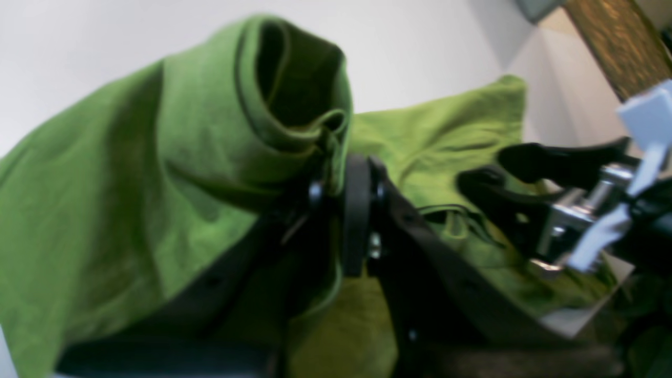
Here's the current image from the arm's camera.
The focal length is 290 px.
The spot at (545, 305) lies at roughly 24.3 cm from the camera.
The spot at (45, 27) sits 15.3 cm from the camera.
The depth of the spot at (136, 58) is 16.7 cm.
